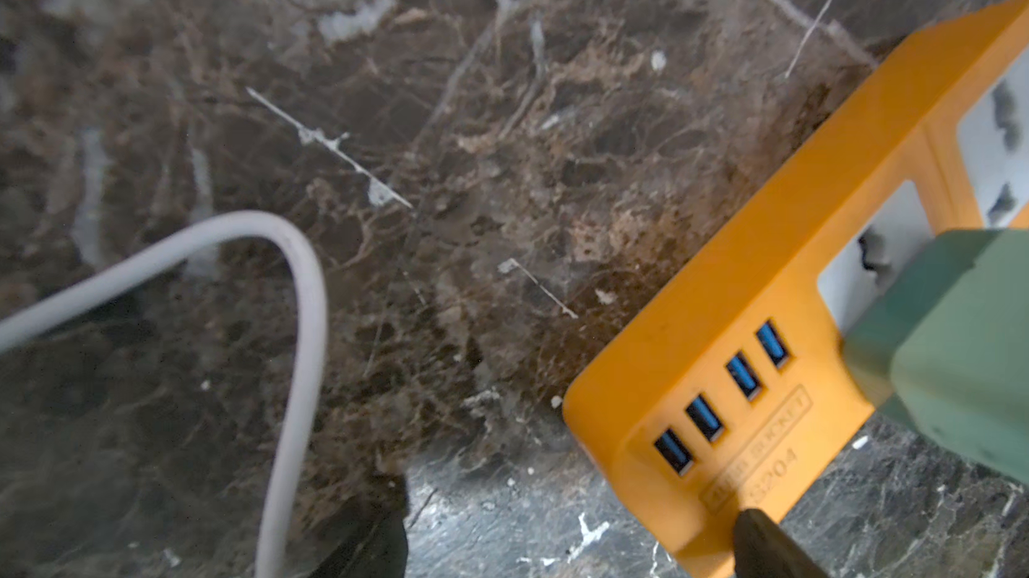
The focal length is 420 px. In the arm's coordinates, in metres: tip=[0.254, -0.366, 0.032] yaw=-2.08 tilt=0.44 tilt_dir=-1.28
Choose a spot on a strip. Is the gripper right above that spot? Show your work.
Strip: at (778, 248)
Spot straight below the gripper: (541, 482)
Gap right in the image ≈ 0.050 m
Gap up in the image ≈ 0.060 m
Image right, in the arm's axes = (cos(yaw), sin(yaw)) = (cos(-2.08), sin(-2.08)) = (-0.487, -0.873)
Image up, in the arm's axes = (-sin(yaw), cos(yaw)) = (0.873, -0.487)
Move = gap right × image right + gap up × image up = 0.050 × (-0.487, -0.873) + 0.060 × (0.873, -0.487) = (0.028, -0.073) m
New position = tip + move = (0.254, -0.366) + (0.028, -0.073) = (0.282, -0.439) m
Distance to move = √(0.028² + (-0.073)²) = 0.078 m
Lined up (within 0.02 m)? 0.078 ≥ 0.02, so no
